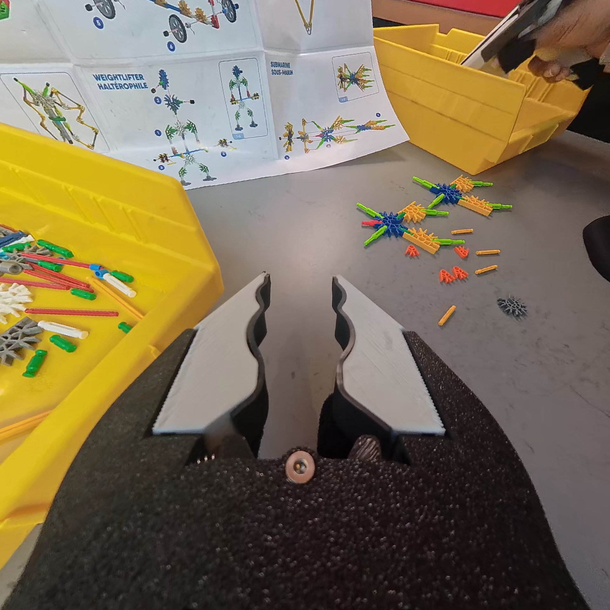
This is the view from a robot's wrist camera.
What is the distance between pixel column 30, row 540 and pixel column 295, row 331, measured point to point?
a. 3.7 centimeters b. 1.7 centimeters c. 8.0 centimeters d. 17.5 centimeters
d. 17.5 centimeters
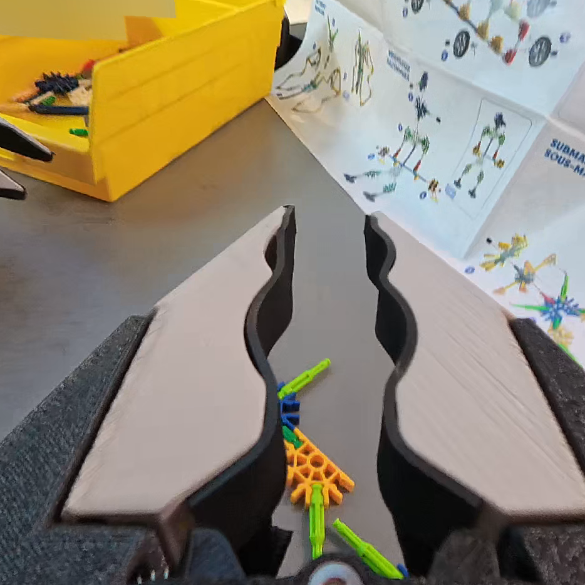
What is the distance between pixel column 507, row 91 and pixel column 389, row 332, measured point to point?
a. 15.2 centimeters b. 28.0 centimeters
b. 28.0 centimeters
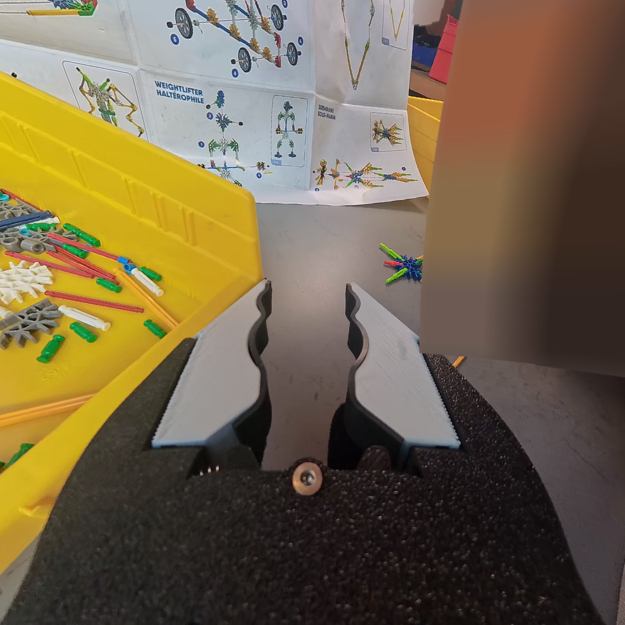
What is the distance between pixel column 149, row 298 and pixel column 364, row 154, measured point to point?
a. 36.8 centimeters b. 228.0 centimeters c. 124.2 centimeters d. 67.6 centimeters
a. 36.8 centimeters
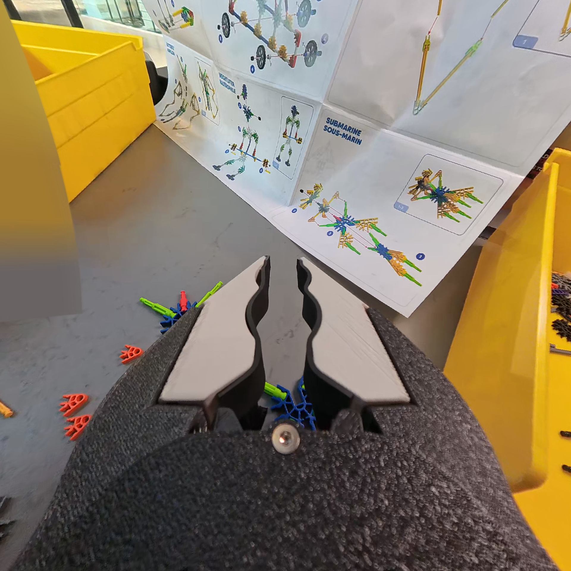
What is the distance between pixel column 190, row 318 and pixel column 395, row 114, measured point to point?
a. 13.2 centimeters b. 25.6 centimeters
b. 25.6 centimeters
